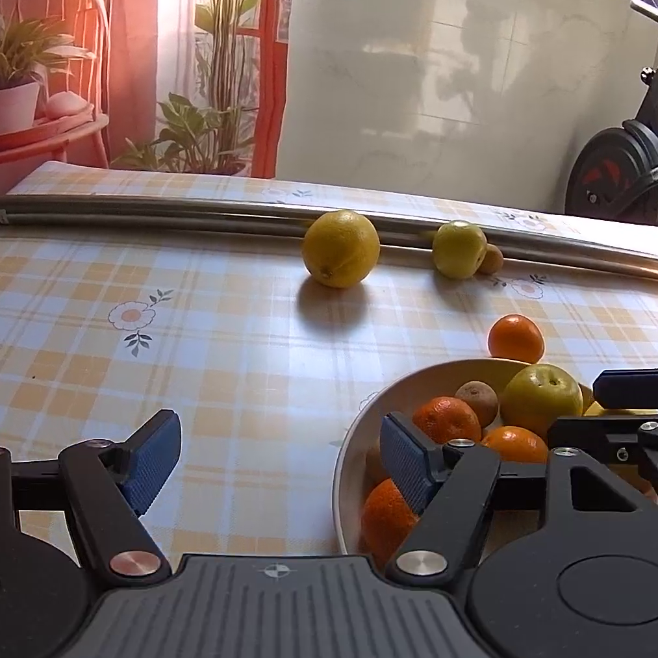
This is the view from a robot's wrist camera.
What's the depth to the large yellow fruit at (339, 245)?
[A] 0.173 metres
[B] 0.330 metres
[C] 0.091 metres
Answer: [B]
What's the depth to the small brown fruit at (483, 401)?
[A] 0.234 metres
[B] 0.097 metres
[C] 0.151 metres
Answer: [A]
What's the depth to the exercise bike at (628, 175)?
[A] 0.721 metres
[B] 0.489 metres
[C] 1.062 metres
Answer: [C]
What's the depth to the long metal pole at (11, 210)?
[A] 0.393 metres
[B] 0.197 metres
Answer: [A]
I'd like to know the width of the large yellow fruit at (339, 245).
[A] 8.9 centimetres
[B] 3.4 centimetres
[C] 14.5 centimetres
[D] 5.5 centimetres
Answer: [D]
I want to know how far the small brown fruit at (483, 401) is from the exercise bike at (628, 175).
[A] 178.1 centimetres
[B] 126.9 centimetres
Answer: [B]
